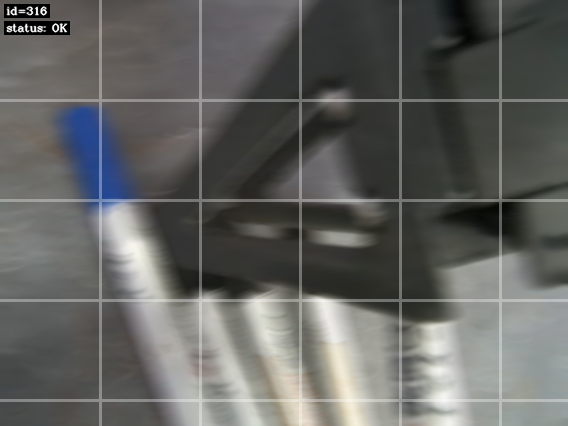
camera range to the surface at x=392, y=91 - 7 centimeters.
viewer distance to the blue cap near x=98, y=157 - 14 centimeters.
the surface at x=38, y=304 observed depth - 12 centimeters.
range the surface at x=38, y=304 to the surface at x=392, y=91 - 12 centimeters.
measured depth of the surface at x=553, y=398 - 25 centimeters.
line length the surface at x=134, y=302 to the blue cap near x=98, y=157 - 5 centimeters.
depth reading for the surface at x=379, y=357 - 18 centimeters.
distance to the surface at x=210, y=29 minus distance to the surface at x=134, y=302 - 7 centimeters.
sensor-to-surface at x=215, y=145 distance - 10 centimeters.
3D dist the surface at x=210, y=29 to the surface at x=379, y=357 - 17 centimeters.
